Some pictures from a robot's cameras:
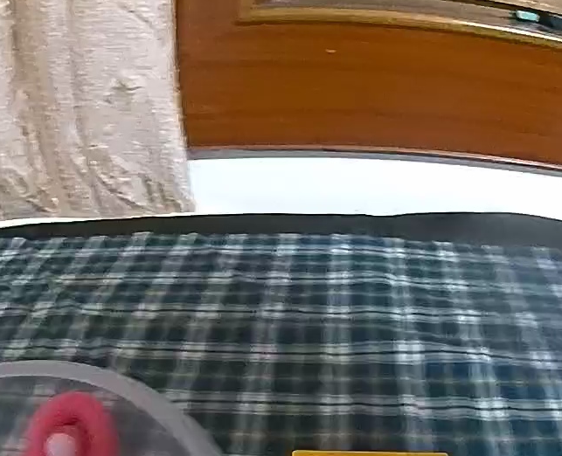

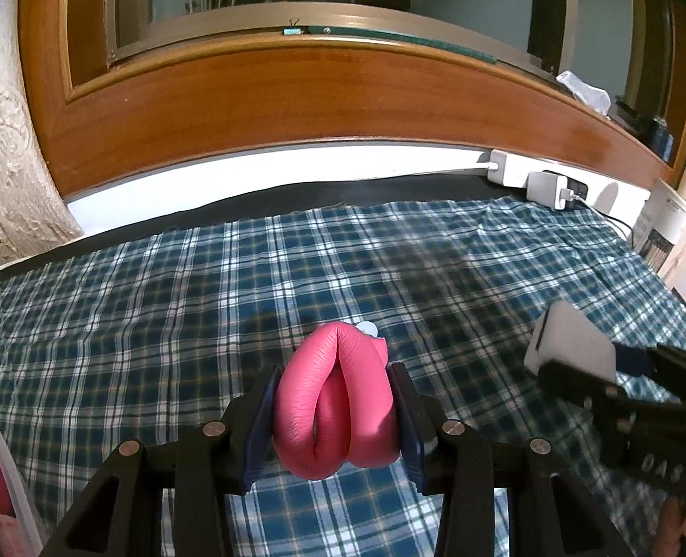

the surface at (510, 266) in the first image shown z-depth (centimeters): 35.9
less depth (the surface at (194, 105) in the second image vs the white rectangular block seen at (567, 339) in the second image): white rectangular block seen at (567, 339) in the second image
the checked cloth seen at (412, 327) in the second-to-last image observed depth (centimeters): 29.3
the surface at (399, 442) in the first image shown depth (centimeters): 21.5
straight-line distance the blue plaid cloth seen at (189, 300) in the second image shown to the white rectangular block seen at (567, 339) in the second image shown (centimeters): 23.8
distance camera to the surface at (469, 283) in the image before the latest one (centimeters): 33.9
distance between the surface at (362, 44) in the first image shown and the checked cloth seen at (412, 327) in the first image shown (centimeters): 21.2
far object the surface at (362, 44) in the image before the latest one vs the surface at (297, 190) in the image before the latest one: surface at (297, 190) in the image before the latest one
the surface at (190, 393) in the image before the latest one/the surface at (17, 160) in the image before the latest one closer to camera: surface at (190, 393) in the image before the latest one
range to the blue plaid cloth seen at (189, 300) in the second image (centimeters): 18.9
